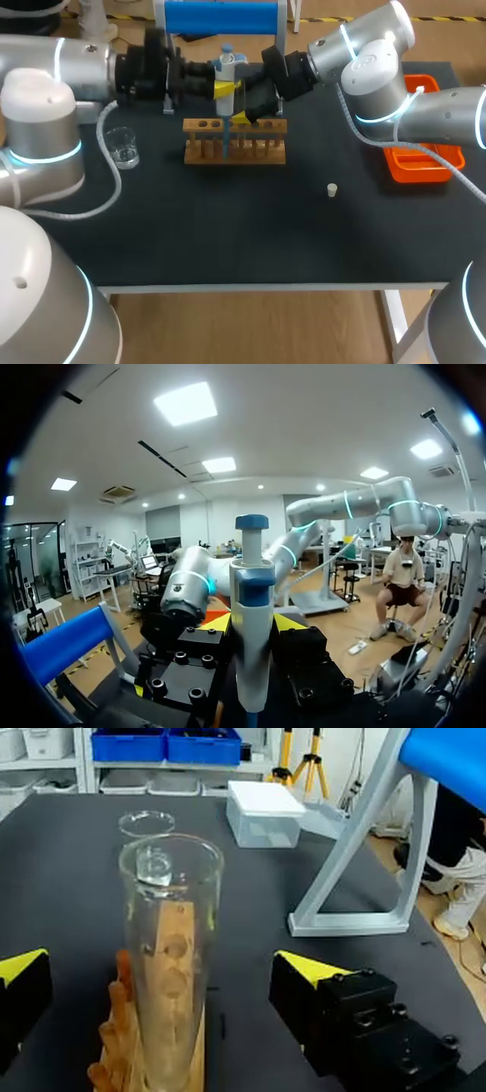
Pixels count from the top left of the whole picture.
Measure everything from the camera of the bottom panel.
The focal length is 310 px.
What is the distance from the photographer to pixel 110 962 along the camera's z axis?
0.28 metres

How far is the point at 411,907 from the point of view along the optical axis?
35.3cm

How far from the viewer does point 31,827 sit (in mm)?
437

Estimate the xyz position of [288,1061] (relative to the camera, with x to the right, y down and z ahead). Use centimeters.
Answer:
(4.3, 12.5, 23.5)

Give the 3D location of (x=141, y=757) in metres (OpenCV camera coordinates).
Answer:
(-0.528, -0.824, 1.473)

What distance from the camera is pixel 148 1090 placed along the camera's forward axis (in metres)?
0.13

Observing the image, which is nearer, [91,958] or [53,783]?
[91,958]

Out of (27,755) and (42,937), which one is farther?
(27,755)

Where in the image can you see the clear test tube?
[169,943]

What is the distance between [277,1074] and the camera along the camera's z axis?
0.735ft

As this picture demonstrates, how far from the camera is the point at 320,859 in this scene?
0.48 meters

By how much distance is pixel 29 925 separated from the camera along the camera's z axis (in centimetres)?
28.5

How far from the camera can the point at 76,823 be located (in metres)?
0.47

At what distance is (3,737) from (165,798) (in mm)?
1586

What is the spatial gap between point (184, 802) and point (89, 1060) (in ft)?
1.68

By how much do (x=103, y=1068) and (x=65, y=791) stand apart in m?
1.89

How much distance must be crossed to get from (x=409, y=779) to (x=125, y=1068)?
2934mm

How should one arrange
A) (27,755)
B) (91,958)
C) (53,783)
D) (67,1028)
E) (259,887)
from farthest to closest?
1. (53,783)
2. (27,755)
3. (259,887)
4. (91,958)
5. (67,1028)

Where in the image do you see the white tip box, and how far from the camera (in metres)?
(264, 814), 0.445 metres
